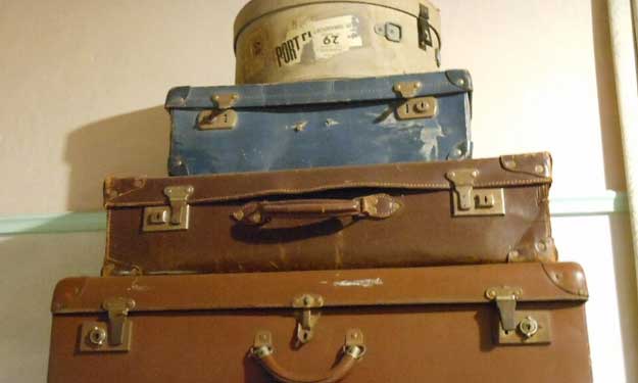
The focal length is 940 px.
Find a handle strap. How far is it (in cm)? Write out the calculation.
Location: (316, 208)
Opposite edges: (233, 214), (400, 206)
Apparent size = √((400 - 233)² + (214 - 206)²) = 167 px
True size ≈ 20.6 cm
Distance = focal length · true size / apparent size = 940 · 20.6 / 167 = 116.0 cm
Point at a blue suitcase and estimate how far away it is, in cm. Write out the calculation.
Location: (320, 123)
Opposite edges: (173, 135), (470, 113)
Apparent size = √((470 - 173)² + (135 - 113)²) = 298 px
True size ≈ 39.5 cm
Distance = focal length · true size / apparent size = 940 · 39.5 / 298 = 124.6 cm
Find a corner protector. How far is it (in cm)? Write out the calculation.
Location: (529, 163)
Opposite edges: (500, 161), (552, 166)
Apparent size = √((552 - 500)² + (166 - 161)²) = 52 px
True size ≈ 6.4 cm
Distance = focal length · true size / apparent size = 940 · 6.4 / 52 = 115.7 cm
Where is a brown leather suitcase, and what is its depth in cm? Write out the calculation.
Location: (333, 218)
Opposite edges: (109, 230), (547, 208)
Apparent size = √((547 - 109)² + (230 - 208)²) = 439 px
True size ≈ 54.5 cm
Distance = focal length · true size / apparent size = 940 · 54.5 / 439 = 116.7 cm
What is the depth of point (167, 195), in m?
1.220
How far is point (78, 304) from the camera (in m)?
1.179
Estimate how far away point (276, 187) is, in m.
1.188
